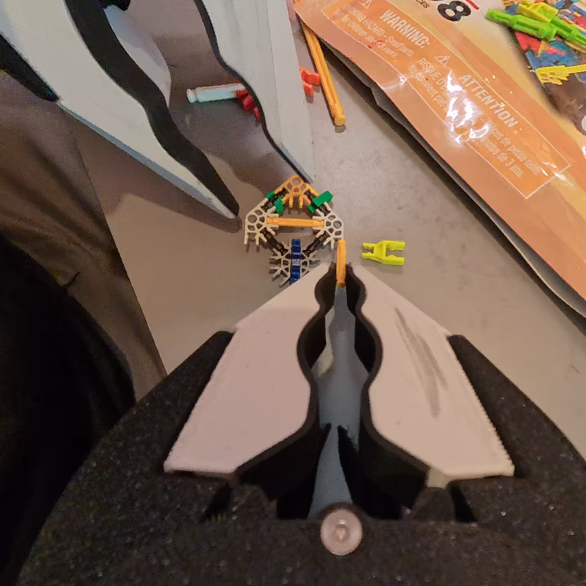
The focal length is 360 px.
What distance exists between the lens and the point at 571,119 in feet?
0.52

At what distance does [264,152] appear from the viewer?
185 millimetres

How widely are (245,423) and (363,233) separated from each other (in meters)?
0.12

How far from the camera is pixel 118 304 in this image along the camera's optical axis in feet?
0.96

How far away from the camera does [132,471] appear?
0.07 metres

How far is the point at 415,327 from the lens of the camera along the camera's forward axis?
0.09 metres

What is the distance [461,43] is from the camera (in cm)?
17.5

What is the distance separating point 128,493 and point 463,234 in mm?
158

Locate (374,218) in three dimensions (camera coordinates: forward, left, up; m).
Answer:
(0.167, -0.041, 0.036)

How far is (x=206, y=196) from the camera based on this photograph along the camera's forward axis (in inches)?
5.63

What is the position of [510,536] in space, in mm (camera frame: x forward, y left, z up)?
(49, -34, -37)

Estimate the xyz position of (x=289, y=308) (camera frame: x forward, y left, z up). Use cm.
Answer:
(10.7, 0.0, -0.5)

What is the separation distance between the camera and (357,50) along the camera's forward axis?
7.03 inches

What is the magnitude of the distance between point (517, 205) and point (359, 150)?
79 mm

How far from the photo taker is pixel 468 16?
185 millimetres
